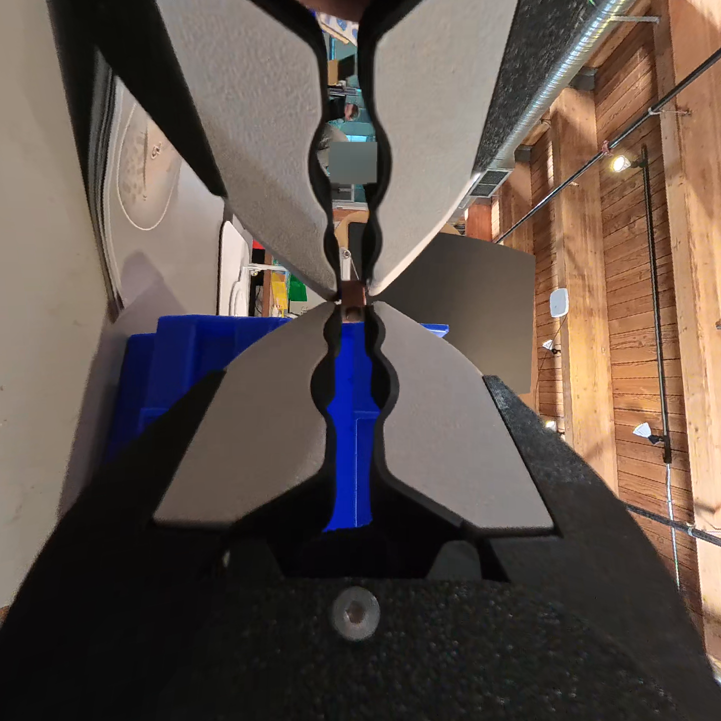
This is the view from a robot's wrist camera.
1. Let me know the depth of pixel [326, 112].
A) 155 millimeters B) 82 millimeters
B) 82 millimeters
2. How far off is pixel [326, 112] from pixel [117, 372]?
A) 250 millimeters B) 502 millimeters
A) 250 millimeters
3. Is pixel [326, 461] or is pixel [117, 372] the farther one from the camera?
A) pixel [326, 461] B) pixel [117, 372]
B) pixel [117, 372]
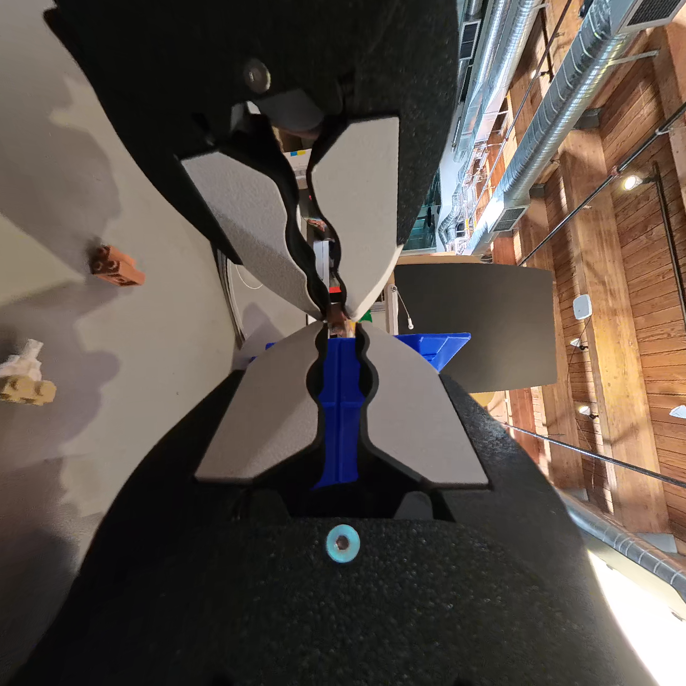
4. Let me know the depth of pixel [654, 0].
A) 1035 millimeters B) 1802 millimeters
B) 1802 millimeters
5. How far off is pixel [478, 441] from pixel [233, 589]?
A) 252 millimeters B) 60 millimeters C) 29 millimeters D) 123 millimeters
B) 60 millimeters
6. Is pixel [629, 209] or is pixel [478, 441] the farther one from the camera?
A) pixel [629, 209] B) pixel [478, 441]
A) pixel [629, 209]
